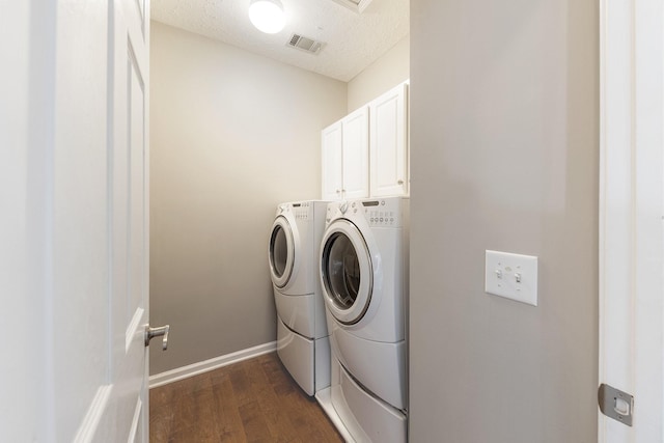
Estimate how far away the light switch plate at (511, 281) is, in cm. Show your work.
Edges: (486, 250), (536, 305)
Actual span ≈ 19.8 cm
Span in pixels = sqrt((536 - 486)^2 + (305 - 250)^2) = 74 px
Focal length ≈ 260 px
Distance from the camera = focal length * actual span / span in pixels = 260 * 19.8 / 74 = 69.6 cm
